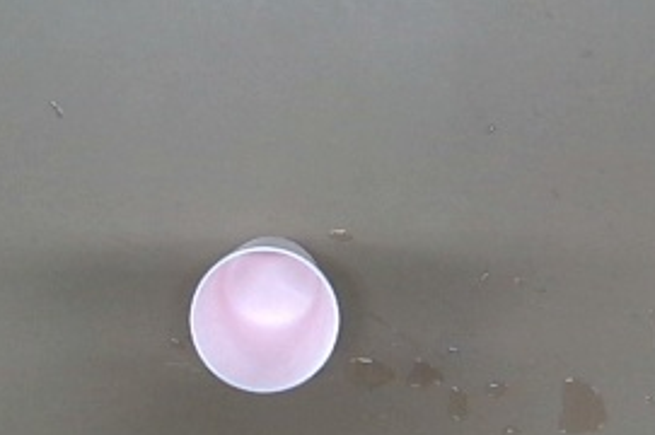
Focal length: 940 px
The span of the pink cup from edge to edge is 8.5cm.
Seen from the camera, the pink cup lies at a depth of 55.6cm.
